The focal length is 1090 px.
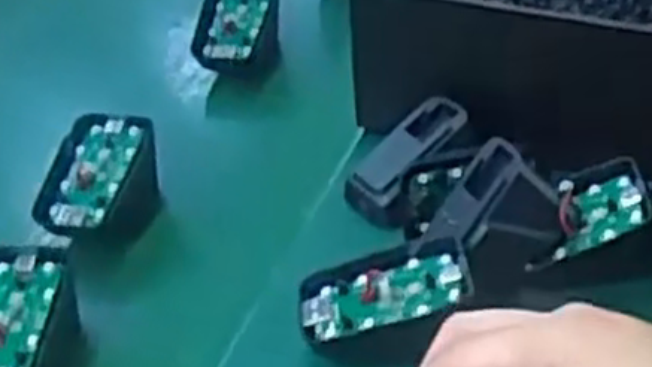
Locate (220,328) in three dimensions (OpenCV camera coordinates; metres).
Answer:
(-0.049, 0.067, 0.508)

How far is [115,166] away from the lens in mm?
540

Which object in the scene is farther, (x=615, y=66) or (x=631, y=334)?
(x=615, y=66)

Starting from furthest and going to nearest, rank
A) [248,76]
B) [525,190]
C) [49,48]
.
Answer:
1. [49,48]
2. [248,76]
3. [525,190]

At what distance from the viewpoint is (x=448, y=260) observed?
441 millimetres

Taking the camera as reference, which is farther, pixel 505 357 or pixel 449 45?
pixel 449 45

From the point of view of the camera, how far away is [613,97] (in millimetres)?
519

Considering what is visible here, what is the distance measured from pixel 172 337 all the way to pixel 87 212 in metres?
0.07

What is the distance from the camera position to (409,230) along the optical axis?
19.66 inches

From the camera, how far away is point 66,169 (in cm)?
55.2

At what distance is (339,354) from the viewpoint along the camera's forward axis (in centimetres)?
43.3

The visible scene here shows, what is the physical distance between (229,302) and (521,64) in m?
0.18

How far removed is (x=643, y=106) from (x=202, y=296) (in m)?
0.23

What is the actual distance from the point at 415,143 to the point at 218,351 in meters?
0.13

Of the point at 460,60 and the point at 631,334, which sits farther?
the point at 460,60

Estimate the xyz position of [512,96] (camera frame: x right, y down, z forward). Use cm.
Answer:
(9.3, -4.4, 54.2)

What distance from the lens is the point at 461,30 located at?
0.53 m

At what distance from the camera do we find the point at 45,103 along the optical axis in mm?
1283

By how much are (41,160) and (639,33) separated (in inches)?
38.18

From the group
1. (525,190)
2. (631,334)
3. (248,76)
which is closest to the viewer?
(631,334)

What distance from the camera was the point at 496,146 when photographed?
46.7 centimetres

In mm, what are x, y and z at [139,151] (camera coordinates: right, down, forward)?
(-91, -15, 544)

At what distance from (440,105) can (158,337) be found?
0.17 m
